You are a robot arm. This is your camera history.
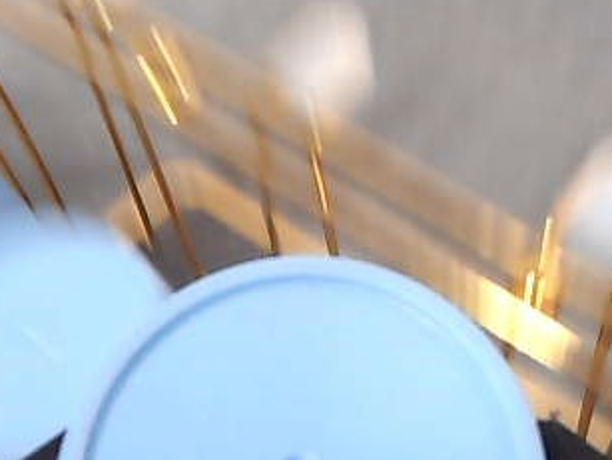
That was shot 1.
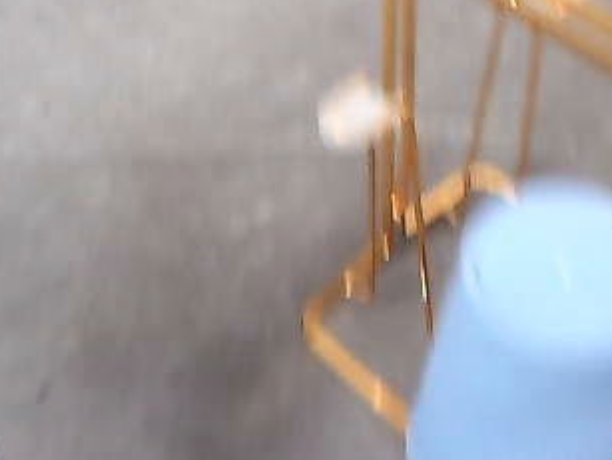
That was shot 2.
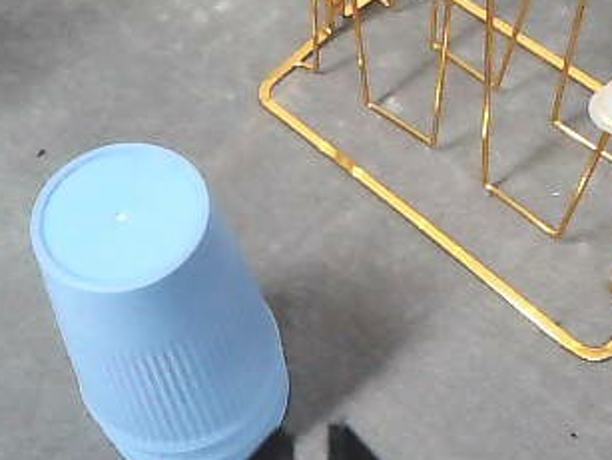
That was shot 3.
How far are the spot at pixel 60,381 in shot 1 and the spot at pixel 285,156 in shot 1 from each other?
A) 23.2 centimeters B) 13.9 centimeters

A

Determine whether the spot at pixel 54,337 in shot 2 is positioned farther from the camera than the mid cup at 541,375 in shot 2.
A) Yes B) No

A

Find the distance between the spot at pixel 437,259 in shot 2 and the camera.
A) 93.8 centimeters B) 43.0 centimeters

B

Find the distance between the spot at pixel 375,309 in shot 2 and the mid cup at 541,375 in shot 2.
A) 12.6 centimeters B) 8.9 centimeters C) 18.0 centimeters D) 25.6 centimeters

C

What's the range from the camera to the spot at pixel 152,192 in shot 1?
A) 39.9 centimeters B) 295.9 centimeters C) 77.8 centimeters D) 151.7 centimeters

A

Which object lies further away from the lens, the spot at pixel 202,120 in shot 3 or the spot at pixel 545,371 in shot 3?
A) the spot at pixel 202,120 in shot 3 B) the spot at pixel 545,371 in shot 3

A

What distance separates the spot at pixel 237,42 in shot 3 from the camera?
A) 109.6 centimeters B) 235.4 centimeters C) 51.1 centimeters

C

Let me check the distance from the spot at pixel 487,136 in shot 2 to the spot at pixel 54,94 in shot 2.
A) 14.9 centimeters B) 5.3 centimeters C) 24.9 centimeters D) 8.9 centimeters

C

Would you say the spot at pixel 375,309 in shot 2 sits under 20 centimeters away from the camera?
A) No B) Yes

A

